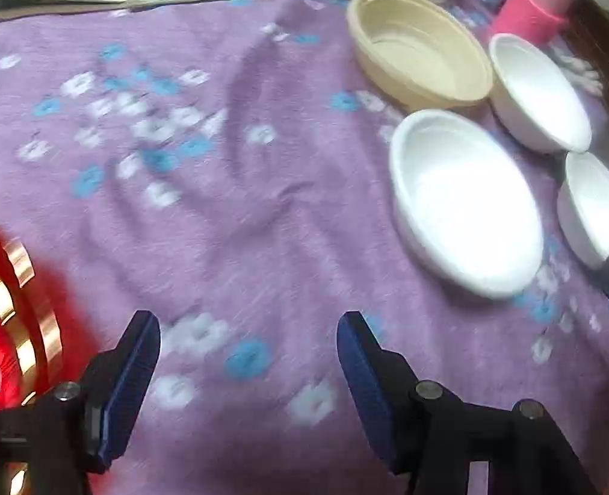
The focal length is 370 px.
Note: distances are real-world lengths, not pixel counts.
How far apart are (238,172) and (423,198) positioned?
0.408 ft

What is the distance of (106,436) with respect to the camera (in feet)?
0.205

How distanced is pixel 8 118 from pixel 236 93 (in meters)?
0.175

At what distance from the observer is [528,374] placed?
0.706 ft

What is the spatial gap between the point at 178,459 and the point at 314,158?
0.643 ft

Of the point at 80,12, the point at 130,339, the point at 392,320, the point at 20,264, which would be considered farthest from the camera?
the point at 80,12

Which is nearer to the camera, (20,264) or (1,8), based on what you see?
(20,264)

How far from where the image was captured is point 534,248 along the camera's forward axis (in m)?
0.218

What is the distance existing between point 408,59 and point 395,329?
0.814 feet

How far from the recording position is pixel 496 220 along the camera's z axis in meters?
0.244

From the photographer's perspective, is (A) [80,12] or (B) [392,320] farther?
(A) [80,12]

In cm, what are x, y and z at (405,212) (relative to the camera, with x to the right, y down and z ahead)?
(5.8, -1.9, 20.5)

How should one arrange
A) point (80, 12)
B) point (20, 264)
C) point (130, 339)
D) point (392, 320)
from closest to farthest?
1. point (130, 339)
2. point (20, 264)
3. point (392, 320)
4. point (80, 12)

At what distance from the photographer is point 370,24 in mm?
289

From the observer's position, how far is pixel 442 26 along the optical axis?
31.3cm

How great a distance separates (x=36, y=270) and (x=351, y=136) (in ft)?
0.731

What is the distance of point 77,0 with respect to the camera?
0.251 metres

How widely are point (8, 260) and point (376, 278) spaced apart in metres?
0.197

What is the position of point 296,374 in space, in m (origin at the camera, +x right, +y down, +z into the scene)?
(-0.003, 0.065, 0.182)

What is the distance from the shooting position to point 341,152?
0.248 m

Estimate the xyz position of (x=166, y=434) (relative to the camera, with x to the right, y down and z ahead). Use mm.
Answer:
(-63, 91, 154)

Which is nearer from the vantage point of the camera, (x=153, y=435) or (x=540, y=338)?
(x=153, y=435)

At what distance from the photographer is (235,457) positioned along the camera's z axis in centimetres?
15.8
